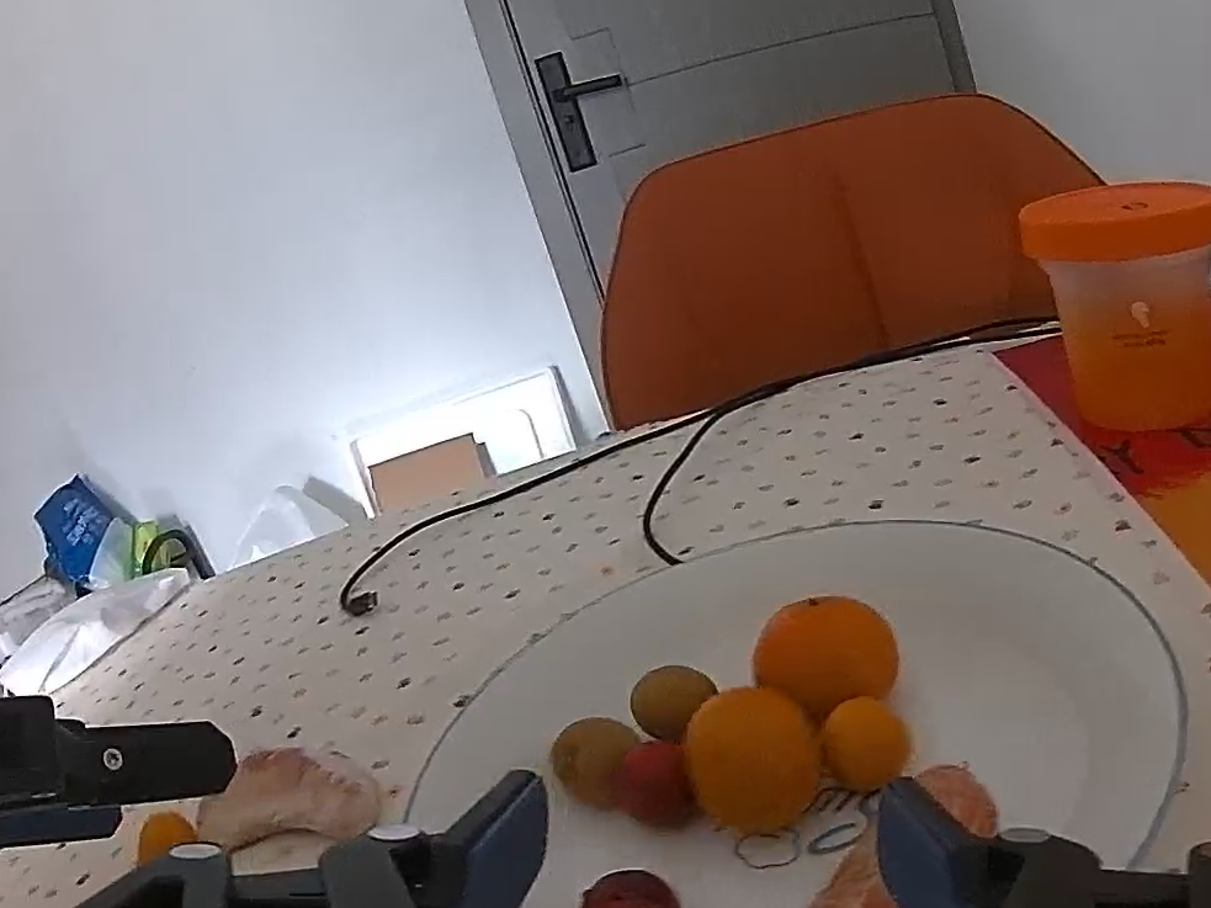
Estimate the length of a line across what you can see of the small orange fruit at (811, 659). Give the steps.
True size: about 4.2 cm
Opposite edges: (755, 680), (891, 631)
Apparent size = sqrt((891 - 755)^2 + (680 - 631)^2) = 145 px
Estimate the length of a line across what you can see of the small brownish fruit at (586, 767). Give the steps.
True size: about 2.5 cm
Opposite edges: (575, 799), (604, 718)
Apparent size = sqrt((604 - 575)^2 + (799 - 718)^2) = 86 px
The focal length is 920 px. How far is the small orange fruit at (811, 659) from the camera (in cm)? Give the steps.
Distance from the camera = focal length * true size / apparent size = 920 * 4.2 / 145 = 26.6 cm
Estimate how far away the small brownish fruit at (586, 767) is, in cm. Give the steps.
Distance from the camera = focal length * true size / apparent size = 920 * 2.5 / 86 = 26.7 cm
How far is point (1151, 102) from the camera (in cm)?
98.4
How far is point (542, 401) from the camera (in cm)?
178.0
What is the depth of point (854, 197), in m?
0.761
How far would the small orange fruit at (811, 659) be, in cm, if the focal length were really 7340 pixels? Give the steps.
Distance from the camera = focal length * true size / apparent size = 7340 * 4.2 / 145 = 212.6 cm
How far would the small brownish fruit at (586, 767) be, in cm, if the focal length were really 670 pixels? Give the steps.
Distance from the camera = focal length * true size / apparent size = 670 * 2.5 / 86 = 19.5 cm
